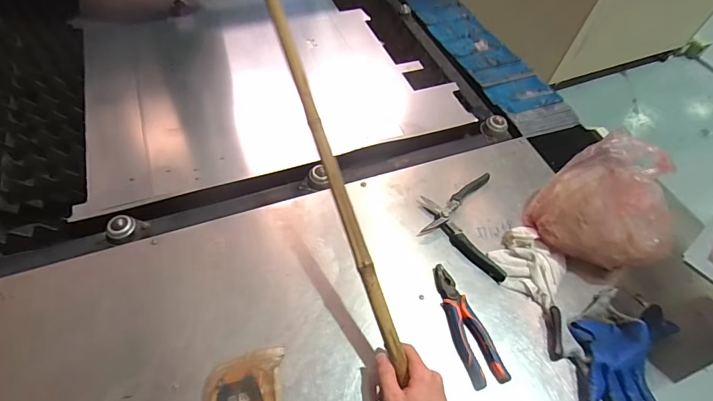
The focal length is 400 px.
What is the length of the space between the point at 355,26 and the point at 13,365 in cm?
95.5

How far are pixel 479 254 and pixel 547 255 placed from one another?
0.376 ft

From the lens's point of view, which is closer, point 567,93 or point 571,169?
point 571,169

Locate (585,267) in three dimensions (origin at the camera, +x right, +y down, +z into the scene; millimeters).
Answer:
(408, 119, 744)

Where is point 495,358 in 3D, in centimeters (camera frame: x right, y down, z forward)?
(20.6, 23.4, 61.5)

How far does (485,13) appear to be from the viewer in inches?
82.65

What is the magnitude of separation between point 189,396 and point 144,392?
2.47 inches

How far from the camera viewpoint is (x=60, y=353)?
562mm

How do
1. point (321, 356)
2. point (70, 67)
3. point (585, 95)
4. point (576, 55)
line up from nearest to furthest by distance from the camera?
point (321, 356) < point (70, 67) < point (576, 55) < point (585, 95)

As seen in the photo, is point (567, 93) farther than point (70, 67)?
Yes

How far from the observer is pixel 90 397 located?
0.541 m

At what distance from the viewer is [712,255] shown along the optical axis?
1.919 ft

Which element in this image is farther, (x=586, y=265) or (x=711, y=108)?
(x=711, y=108)

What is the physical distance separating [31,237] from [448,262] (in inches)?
28.41

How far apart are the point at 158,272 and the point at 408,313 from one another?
16.29 inches

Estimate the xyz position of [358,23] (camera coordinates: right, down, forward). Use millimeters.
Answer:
(5, -458, 1034)

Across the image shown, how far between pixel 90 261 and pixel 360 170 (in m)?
0.504

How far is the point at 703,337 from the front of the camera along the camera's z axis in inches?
28.24

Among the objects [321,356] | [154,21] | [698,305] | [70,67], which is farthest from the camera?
[154,21]

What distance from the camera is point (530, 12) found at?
1926mm

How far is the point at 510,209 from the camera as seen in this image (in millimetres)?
790

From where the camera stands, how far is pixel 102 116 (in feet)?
2.567

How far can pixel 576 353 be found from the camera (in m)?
0.628
